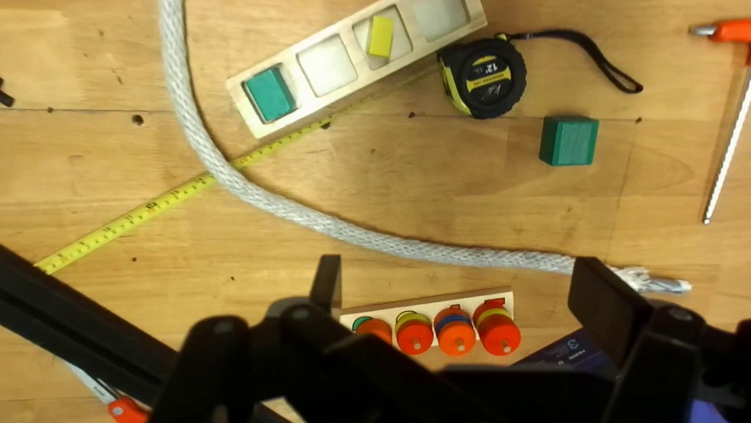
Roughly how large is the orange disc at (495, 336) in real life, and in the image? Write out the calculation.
True size ≈ 3.6 cm
Endpoints: (483, 344), (515, 325)
Size in pixels = √((515 − 483)² + (344 − 325)²) = 37 px
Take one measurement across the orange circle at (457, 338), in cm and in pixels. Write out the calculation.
True size ≈ 3.6 cm
Endpoints: (438, 341), (475, 336)
Size in pixels = √((475 − 438)² + (341 − 336)²) = 37 px
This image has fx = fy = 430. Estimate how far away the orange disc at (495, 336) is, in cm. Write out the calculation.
Depth = focal length × true size / size in pixels = 430 × 3.6 / 37 = 41.8 cm
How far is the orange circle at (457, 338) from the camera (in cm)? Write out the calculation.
Depth = focal length × true size / size in pixels = 430 × 3.6 / 37 = 41.8 cm
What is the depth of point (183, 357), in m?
0.10
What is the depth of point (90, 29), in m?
0.35
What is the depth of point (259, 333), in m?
0.11
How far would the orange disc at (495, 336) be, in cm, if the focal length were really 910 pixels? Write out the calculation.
Depth = focal length × true size / size in pixels = 910 × 3.6 / 37 = 88.5 cm
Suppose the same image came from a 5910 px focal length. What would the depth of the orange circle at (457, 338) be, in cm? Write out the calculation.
Depth = focal length × true size / size in pixels = 5910 × 3.6 / 37 = 575.0 cm
